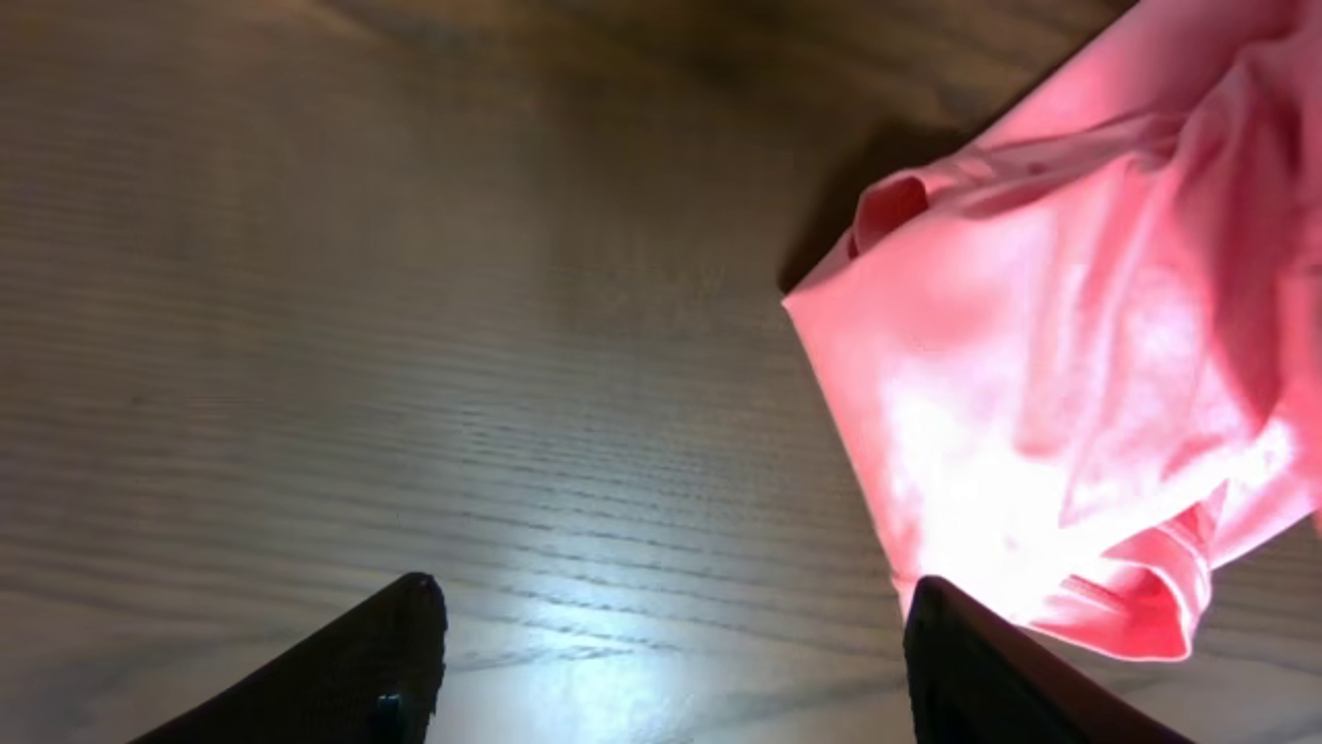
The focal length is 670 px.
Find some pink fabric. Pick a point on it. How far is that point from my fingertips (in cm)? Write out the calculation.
Where the fingertips would meet: pixel (659, 611), depth ≈ 9.5 cm
Pink fabric: pixel (1054, 311), depth ≈ 19.7 cm
Ahead = object depth − fingertip depth = 19.7 − 9.5 = 10.2 cm
Right of the fingertips ≈ 11.5 cm
Down from the fingertips ≈ -5.2 cm
Total distance = √(ahead² + right² + down²) = √(10.2² + 11.5² + (-5.2)²) = 16.2 cm
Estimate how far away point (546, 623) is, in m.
0.22
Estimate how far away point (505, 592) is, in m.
0.21
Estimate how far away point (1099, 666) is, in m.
0.24
